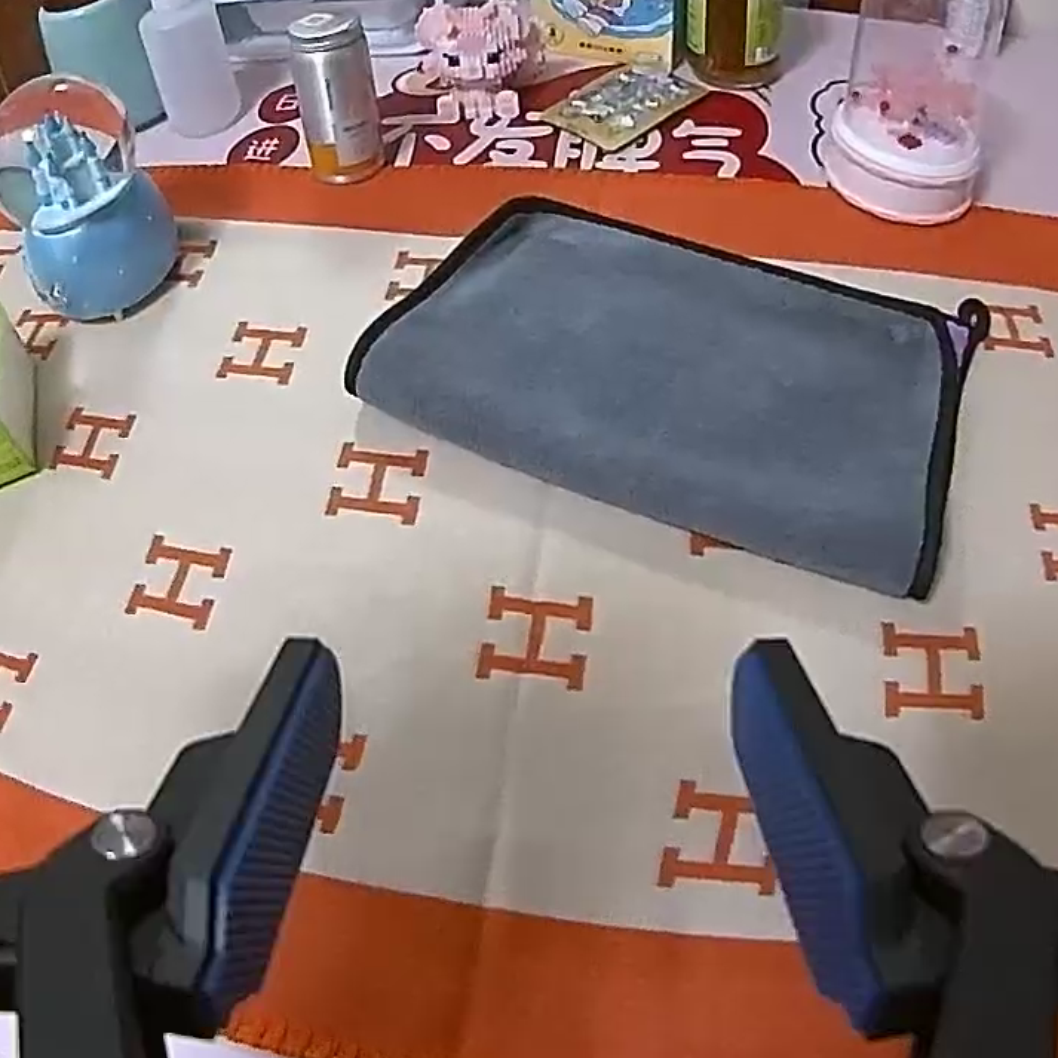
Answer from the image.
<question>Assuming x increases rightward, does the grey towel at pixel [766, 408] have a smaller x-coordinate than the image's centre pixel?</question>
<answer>No</answer>
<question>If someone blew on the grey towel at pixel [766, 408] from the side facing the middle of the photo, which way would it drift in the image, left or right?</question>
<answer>Right</answer>
